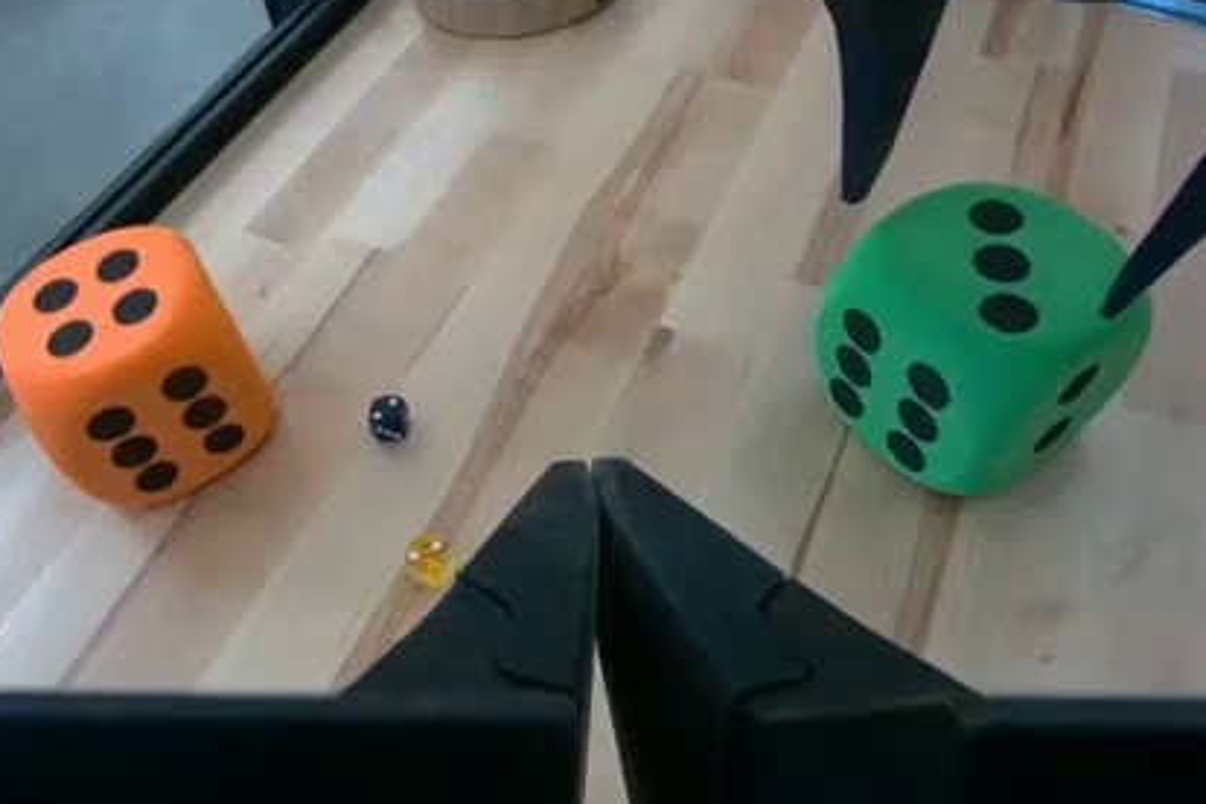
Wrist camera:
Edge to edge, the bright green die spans 10.2 cm.
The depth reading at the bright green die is 28.5 cm.
